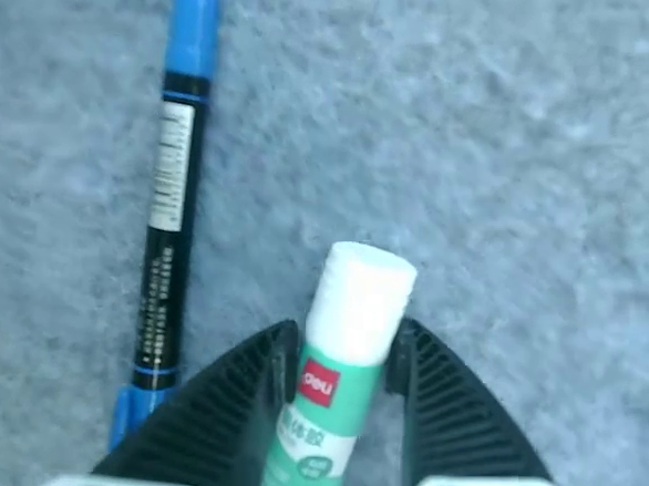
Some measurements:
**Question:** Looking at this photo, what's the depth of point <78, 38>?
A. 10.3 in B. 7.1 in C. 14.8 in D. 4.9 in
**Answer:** D.

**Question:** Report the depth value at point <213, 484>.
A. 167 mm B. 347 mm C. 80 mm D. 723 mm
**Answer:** C.

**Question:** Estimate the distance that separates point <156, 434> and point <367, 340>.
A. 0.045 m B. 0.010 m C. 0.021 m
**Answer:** A.

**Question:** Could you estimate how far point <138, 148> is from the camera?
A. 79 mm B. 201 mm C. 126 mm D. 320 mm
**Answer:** C.

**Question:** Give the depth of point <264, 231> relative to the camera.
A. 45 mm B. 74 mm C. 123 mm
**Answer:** C.

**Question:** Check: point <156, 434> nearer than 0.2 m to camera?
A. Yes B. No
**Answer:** A.

